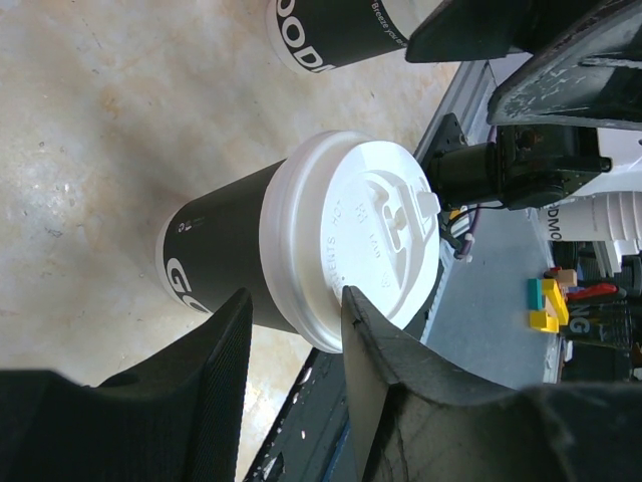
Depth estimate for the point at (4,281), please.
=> It's 17.2 cm away.
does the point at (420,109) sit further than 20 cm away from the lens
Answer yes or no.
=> yes
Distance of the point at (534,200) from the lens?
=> Depth: 41.8 cm.
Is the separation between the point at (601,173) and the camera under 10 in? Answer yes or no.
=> no
